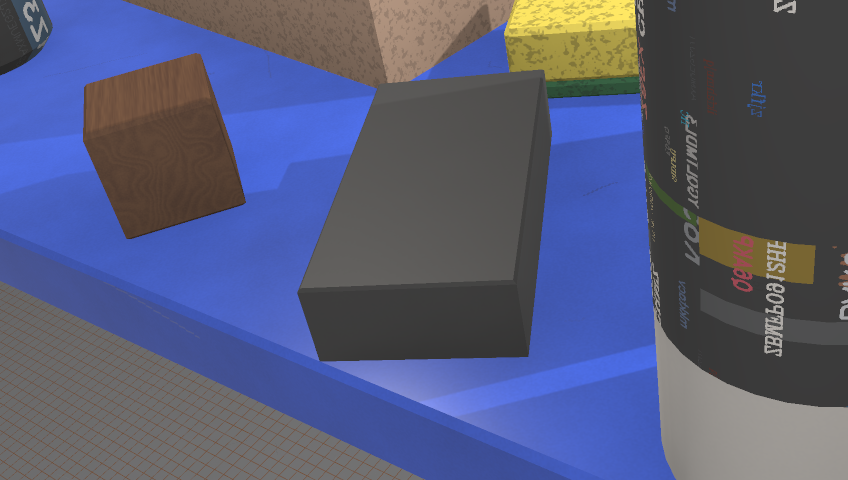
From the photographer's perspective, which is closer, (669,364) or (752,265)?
(752,265)

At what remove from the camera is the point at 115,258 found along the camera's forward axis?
0.315m

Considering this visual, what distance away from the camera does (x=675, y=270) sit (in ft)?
0.562

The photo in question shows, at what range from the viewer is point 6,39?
17.48 inches

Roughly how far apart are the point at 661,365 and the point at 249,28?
0.924ft

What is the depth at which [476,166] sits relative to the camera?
0.896 ft

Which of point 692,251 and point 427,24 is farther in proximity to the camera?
point 427,24

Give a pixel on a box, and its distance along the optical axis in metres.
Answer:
(435, 224), 0.255 metres

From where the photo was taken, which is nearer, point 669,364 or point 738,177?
point 738,177

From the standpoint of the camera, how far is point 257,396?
290 mm

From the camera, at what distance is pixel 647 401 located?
22.7cm

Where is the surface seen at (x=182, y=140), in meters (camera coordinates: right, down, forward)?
(-0.074, -0.031, 0.307)

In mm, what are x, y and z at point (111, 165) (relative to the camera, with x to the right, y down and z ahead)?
(-96, -23, 305)

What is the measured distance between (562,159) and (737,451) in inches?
5.79

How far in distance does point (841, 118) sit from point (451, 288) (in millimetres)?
116

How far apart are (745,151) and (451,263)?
106 mm

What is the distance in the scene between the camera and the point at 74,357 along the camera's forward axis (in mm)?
1701

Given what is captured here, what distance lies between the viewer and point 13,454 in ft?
5.038
